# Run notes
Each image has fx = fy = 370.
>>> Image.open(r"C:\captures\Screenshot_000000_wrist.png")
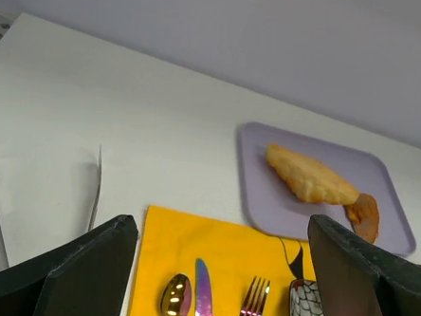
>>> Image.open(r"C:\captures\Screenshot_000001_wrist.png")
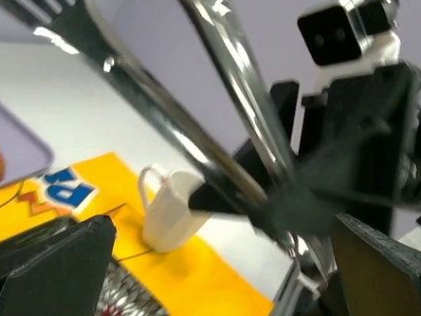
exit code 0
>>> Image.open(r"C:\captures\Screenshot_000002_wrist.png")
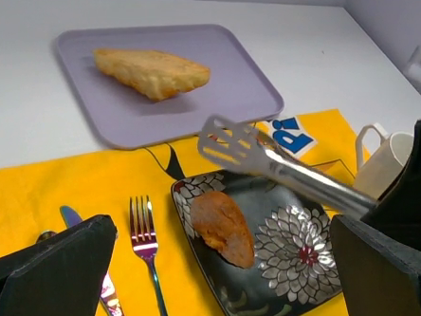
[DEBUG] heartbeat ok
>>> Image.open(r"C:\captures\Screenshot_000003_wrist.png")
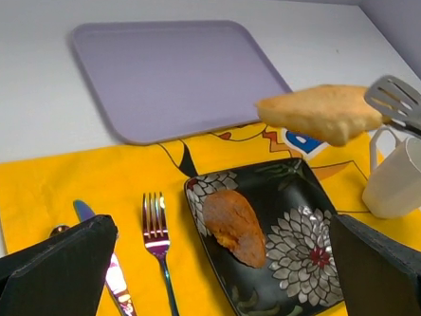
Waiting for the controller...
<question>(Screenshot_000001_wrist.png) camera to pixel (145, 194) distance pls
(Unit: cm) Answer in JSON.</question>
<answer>{"value_cm": 56.2}</answer>
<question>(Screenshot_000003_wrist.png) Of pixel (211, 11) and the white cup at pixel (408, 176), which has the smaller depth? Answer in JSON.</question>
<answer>{"value": "white cup at pixel (408, 176)"}</answer>
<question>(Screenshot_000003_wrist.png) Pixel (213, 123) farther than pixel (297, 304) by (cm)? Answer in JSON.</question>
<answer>{"value_cm": 13.6}</answer>
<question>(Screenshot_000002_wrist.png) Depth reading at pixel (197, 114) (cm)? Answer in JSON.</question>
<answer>{"value_cm": 54.6}</answer>
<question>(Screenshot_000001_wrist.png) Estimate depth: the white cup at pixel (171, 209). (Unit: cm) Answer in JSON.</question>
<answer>{"value_cm": 50.4}</answer>
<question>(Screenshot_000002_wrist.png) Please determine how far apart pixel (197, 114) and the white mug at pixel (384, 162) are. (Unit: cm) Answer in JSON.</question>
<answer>{"value_cm": 26.5}</answer>
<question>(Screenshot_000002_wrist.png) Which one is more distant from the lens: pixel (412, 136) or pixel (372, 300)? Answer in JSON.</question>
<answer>{"value": "pixel (412, 136)"}</answer>
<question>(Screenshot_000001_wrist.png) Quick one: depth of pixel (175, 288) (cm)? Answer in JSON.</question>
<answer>{"value_cm": 51.4}</answer>
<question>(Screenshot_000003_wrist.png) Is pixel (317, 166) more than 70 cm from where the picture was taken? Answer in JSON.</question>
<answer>{"value": false}</answer>
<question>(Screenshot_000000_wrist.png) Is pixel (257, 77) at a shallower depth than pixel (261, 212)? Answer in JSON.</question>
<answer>{"value": false}</answer>
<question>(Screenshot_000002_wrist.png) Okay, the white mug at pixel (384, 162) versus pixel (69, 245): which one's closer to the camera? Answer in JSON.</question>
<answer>{"value": "pixel (69, 245)"}</answer>
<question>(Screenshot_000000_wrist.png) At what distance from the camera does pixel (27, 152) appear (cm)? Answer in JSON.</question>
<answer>{"value_cm": 47.1}</answer>
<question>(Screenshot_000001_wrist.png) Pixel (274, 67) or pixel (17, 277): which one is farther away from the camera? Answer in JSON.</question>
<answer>{"value": "pixel (274, 67)"}</answer>
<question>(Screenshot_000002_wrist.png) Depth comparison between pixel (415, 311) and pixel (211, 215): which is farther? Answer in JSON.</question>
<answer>{"value": "pixel (211, 215)"}</answer>
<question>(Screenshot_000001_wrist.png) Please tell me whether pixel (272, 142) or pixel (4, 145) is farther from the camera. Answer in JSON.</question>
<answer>{"value": "pixel (4, 145)"}</answer>
